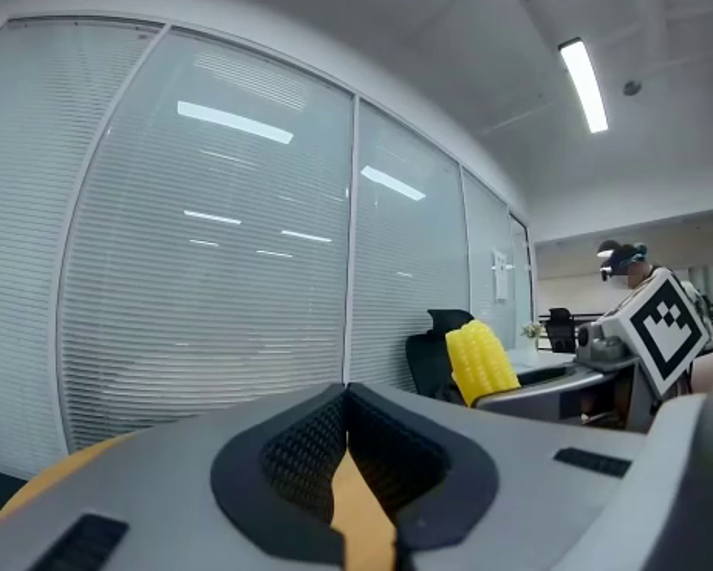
1. Would you say the point at (504, 242) is behind the point at (359, 317), depth-wise, from the camera's view?
Yes.
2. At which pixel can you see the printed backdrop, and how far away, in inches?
No printed backdrop in this image.
3. Straight-line distance, the point at (354, 336) to the point at (430, 279)? Answer in inches. Round it.
25 in.
4. Give a pixel on the corn cob, and its distance along the optical axis in inches.
(481, 358), 7 in
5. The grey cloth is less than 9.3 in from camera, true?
Not in frame.
